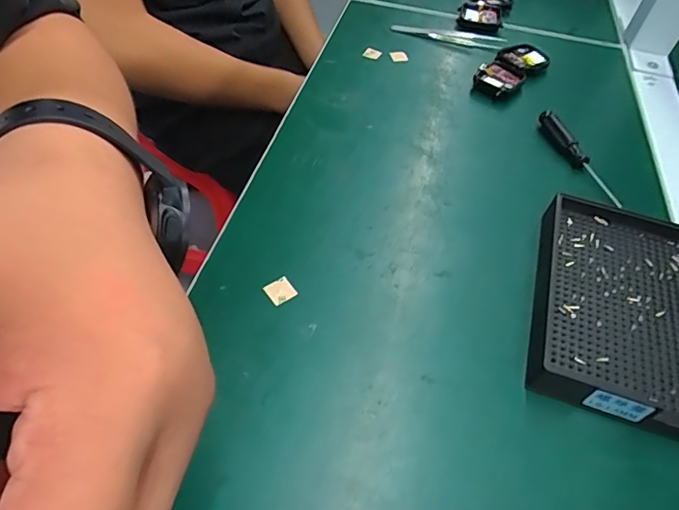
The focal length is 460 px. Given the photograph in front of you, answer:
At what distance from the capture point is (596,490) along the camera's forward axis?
22.0 cm

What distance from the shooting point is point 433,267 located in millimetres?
292

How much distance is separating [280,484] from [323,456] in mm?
23

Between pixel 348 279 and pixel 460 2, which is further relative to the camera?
pixel 460 2

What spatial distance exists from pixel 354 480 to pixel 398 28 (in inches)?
17.51

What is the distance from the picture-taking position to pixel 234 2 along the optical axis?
2.212 feet

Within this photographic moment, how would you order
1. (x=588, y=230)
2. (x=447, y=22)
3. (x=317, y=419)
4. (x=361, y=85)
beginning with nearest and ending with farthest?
(x=317, y=419)
(x=588, y=230)
(x=361, y=85)
(x=447, y=22)

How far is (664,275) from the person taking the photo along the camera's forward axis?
11.08 inches

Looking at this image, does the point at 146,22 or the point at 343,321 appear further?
the point at 146,22

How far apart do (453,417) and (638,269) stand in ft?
0.498

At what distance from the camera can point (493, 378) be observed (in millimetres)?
251

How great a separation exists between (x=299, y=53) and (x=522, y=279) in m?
0.716

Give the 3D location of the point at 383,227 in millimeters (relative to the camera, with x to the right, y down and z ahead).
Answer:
(30, -19, 315)

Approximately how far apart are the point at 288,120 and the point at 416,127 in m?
0.105

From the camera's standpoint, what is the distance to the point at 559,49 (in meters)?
0.504

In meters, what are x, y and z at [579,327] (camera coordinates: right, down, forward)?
(0.133, 0.040, 0.258)

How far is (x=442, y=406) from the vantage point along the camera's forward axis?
9.40 inches

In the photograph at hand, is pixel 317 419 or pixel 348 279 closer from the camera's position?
pixel 317 419

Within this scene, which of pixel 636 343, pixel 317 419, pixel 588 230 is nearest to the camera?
pixel 317 419

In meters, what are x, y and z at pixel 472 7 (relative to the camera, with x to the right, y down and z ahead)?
(0.145, -0.269, 0.506)

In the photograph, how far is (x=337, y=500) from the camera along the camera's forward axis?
0.206 m

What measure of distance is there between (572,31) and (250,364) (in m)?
0.500

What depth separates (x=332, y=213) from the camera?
320mm
